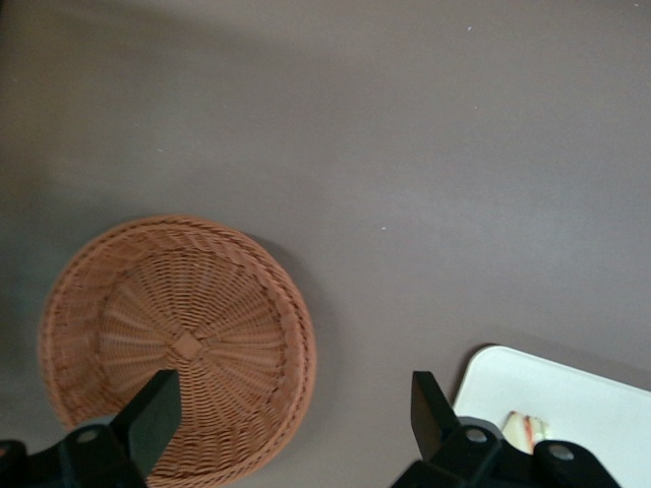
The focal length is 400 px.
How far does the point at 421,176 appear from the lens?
436 mm

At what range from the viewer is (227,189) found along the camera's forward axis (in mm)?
445

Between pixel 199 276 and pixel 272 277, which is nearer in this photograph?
pixel 272 277

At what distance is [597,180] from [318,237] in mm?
313

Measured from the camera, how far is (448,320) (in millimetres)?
448

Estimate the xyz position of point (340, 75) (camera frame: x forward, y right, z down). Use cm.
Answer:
(43.1, 1.3, -19.0)

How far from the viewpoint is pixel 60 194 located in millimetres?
452

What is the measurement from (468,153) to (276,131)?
21.4cm

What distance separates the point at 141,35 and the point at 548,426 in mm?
639

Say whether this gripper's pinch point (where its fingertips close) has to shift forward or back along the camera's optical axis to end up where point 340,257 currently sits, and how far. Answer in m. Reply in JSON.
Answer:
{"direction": "forward", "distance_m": 0.283}

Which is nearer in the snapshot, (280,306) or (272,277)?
(272,277)

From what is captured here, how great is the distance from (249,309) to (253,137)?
0.628ft

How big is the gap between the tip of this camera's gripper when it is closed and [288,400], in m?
0.276

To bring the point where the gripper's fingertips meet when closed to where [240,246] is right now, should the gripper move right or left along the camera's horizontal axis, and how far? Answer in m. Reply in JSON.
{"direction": "left", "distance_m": 0.075}

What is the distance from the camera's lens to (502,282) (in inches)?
17.40

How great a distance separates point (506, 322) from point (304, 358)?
0.232 m

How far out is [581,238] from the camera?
43.5 cm

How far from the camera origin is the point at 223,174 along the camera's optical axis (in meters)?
0.444

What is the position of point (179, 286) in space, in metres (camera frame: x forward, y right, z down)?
(0.440, -0.166, 0.041)

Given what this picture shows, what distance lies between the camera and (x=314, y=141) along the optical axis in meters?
0.438

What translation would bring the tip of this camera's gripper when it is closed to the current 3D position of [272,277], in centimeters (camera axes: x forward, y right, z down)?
(22.7, -4.3, -2.5)

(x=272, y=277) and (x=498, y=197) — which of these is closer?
(x=272, y=277)

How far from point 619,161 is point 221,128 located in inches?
17.30

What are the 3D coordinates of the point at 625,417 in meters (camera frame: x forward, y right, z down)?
(0.447, 0.337, 0.191)

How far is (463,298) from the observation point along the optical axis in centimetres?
44.5
